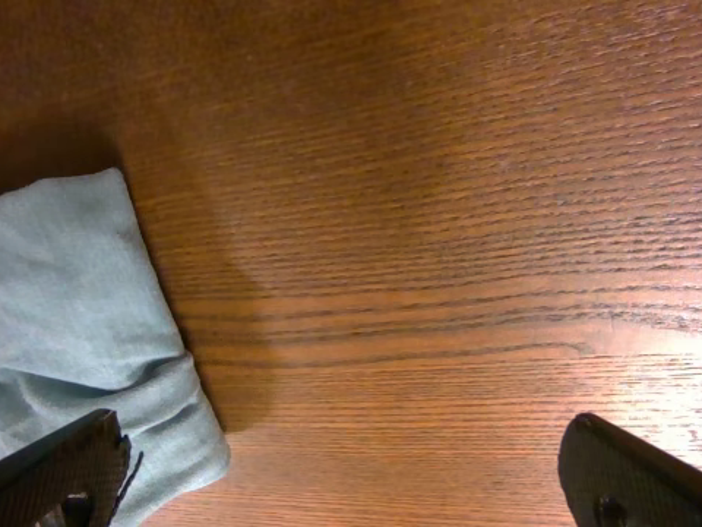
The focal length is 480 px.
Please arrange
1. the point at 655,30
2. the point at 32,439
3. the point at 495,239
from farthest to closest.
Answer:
the point at 32,439 > the point at 495,239 > the point at 655,30

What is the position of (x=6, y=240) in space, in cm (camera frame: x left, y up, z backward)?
(11.7, 0.8, -15.7)

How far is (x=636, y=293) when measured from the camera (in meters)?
0.14

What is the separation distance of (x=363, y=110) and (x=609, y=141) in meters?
0.07

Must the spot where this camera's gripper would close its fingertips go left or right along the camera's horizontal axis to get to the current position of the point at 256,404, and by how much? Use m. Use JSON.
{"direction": "left", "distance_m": 0.036}

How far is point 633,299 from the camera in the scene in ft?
0.46

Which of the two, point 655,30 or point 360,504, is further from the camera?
point 360,504

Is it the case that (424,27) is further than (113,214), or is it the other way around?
(113,214)

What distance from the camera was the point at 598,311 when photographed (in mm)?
144

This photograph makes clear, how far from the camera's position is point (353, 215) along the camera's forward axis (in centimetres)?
15.0

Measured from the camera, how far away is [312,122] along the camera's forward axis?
143mm

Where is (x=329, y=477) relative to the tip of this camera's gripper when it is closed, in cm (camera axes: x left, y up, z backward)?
(0.7, -5.3, -9.9)

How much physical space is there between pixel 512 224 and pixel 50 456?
0.12m

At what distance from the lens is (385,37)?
13.0 centimetres

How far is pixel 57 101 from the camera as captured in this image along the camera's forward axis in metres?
0.16

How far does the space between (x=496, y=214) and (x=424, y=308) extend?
38 mm

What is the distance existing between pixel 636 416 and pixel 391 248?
0.10 metres

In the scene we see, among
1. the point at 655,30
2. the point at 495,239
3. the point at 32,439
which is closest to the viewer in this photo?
the point at 655,30

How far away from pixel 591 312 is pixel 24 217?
0.18 metres

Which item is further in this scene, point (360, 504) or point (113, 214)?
point (360, 504)

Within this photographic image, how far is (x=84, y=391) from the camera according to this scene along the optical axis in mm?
175

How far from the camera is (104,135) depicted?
15.9 centimetres

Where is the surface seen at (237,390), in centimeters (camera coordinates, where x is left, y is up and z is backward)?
(4.5, -5.0, -18.8)

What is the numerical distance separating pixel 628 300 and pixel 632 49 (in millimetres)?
69

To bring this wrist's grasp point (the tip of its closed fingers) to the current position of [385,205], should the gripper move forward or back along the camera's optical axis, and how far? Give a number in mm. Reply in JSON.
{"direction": "forward", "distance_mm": 52}

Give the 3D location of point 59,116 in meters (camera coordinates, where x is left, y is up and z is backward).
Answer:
(0.101, 0.051, -0.161)

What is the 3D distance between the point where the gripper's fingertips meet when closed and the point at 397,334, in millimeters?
71
